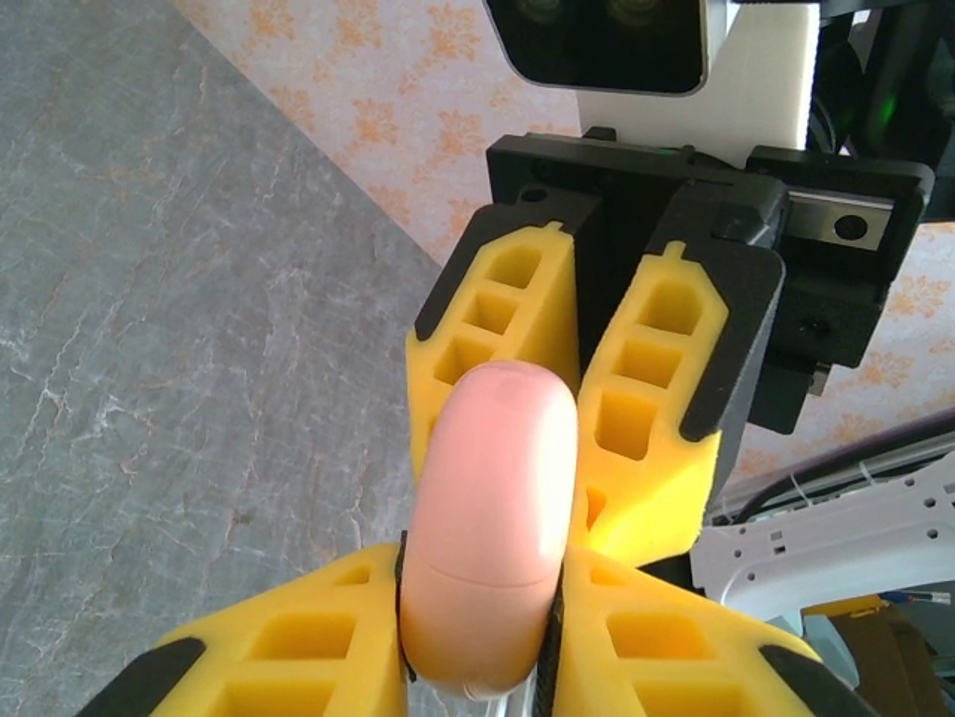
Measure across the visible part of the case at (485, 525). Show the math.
True span ~ 1.9 cm
Opposite edges: (414, 513), (565, 540)
Span in pixels = sqrt((565 - 414)**2 + (540 - 513)**2) = 153 px
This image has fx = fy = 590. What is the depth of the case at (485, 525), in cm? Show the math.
Distance = focal length * true span / span in pixels = 590 * 1.9 / 153 = 7.3 cm
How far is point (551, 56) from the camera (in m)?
0.120
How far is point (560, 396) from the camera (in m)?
0.077
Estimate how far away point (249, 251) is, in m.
0.469
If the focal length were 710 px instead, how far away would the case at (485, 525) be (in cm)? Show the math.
Distance = focal length * true span / span in pixels = 710 * 1.9 / 153 = 8.8 cm
